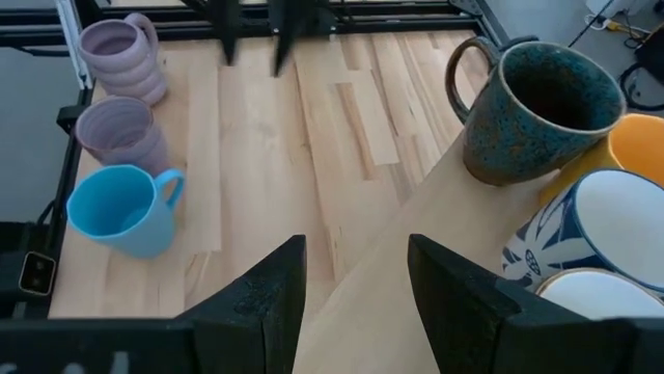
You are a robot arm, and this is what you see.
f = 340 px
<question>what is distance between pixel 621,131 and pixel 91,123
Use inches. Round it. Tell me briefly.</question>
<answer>Close to 22 in.</answer>
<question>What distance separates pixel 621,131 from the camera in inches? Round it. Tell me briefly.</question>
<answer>Roughly 11 in.</answer>
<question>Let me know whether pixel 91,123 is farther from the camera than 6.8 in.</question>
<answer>yes</answer>
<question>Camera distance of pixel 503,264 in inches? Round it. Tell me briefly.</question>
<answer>Pixel 503,264 sits about 12 in away.</answer>
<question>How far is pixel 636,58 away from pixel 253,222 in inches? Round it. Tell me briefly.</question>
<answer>Around 109 in.</answer>
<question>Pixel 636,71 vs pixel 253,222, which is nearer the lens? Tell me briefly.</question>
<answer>pixel 253,222</answer>
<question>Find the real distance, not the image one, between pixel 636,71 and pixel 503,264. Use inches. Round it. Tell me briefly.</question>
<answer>It's about 102 in.</answer>
